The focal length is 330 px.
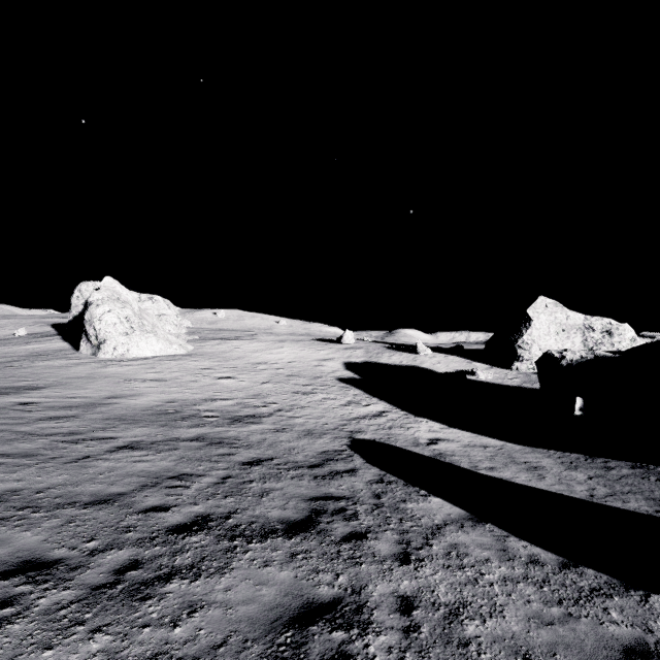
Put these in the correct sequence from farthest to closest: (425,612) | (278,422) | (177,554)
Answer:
(278,422) → (177,554) → (425,612)

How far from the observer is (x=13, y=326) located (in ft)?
170

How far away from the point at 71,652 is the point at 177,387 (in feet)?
59.7

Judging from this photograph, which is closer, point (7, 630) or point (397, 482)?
point (7, 630)

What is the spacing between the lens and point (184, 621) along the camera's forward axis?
13.2ft

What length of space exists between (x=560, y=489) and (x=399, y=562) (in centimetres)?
807

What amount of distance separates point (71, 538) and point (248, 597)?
10.8ft

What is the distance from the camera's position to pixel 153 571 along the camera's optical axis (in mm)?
4898

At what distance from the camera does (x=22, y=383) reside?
1844 centimetres

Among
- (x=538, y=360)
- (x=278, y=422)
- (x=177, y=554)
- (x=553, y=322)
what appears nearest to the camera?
(x=177, y=554)

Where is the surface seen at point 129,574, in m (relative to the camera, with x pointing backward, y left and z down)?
(-4.78, 2.90, 3.55)

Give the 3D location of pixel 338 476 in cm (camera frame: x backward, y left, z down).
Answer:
(-1005, -27, 447)

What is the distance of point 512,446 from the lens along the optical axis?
16.1 metres

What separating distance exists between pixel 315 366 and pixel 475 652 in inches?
1072

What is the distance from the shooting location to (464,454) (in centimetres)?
1406

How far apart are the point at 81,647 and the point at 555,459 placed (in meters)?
16.5

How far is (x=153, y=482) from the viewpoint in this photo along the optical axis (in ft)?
26.9

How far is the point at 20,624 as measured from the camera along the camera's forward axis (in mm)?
3750

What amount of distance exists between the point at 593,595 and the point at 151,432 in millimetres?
13032

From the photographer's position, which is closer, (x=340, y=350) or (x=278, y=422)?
(x=278, y=422)

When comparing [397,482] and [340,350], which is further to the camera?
[340,350]

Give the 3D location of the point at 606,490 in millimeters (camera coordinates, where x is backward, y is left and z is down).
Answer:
(-10938, -9177, 5315)

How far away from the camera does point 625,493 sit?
420 inches
